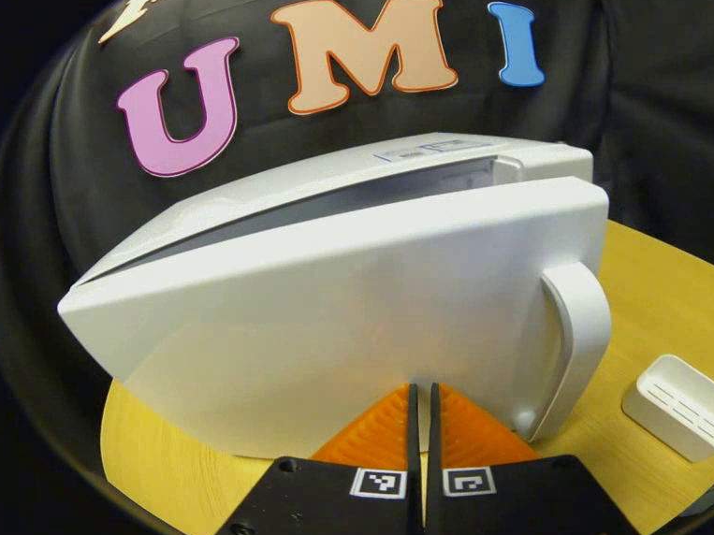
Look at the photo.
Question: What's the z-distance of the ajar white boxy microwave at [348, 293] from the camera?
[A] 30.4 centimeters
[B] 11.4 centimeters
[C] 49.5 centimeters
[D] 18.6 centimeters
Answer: [B] 11.4 centimeters

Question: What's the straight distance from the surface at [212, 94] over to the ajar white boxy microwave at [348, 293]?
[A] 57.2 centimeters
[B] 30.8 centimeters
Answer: [A] 57.2 centimeters

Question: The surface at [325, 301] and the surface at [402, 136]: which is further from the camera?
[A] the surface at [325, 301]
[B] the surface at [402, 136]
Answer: [B] the surface at [402, 136]

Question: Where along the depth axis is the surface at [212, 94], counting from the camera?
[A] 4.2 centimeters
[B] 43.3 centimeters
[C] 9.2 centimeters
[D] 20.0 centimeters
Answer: [B] 43.3 centimeters

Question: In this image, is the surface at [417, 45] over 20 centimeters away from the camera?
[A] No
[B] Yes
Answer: [B] Yes

